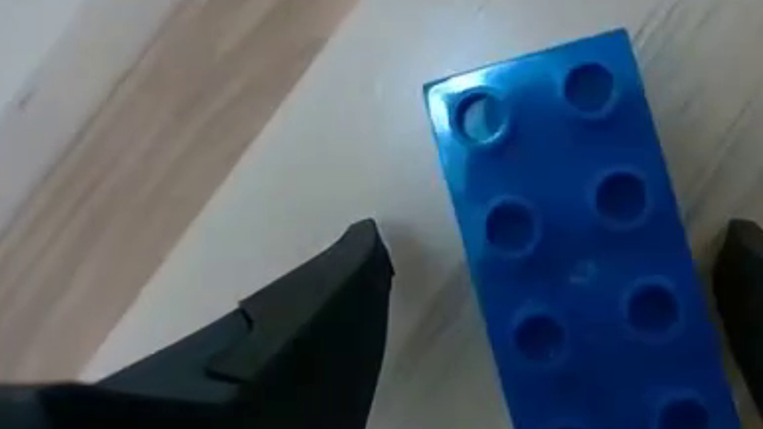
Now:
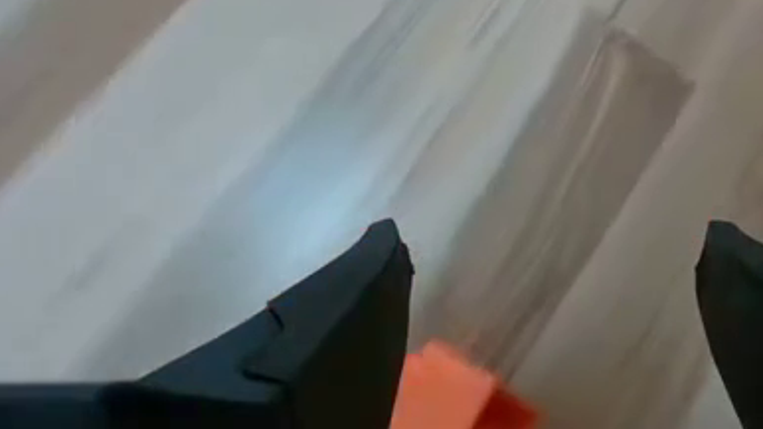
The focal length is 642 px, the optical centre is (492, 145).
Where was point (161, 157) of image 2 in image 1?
hidden
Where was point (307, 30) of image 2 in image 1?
[415, 203]
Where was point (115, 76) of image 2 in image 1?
[156, 272]
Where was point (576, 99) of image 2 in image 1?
out of view
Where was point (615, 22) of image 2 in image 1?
out of view
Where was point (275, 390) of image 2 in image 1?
on the gripper
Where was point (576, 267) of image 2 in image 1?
out of view
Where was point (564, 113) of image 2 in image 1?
out of view
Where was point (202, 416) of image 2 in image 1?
on the gripper
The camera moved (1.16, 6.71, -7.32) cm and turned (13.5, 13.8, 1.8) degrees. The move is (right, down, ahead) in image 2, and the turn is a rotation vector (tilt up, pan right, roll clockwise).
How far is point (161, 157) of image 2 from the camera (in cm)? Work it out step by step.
Same point in image 1: hidden, so can't triangulate
Estimated depth: about 15.8 cm
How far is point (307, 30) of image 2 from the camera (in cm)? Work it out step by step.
Same point in image 1: (415, 203)
Lens distortion: small
Corrected for the turn = (415, 203) rotated by (-13.5, -13.8, -1.8) degrees = (245, 377)
Shift in y = 377 - 30 = 347 px
Pixels from centre = 377 - 145 = 232 px
Depth = (focal length * move down - pixels from centre * move ahead) / shift = (642 * 6.71 - 232 * (-7.32)) / 347 = (4307.82 - (-1698.24)) / 347 = 6006.06 / 347 = 17.3 cm
